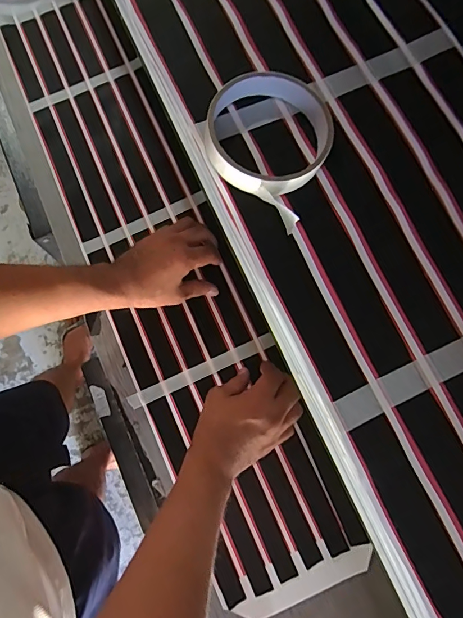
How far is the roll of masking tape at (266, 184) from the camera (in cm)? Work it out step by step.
Edge pixels: (293, 77), (241, 191)
True span ≈ 8.5 cm
Span in pixels = √((293 - 241)² + (191 - 77)²) = 125 px
Focal length ≈ 410 px
Distance = focal length · true span / span in pixels = 410 · 8.5 / 125 = 27.9 cm
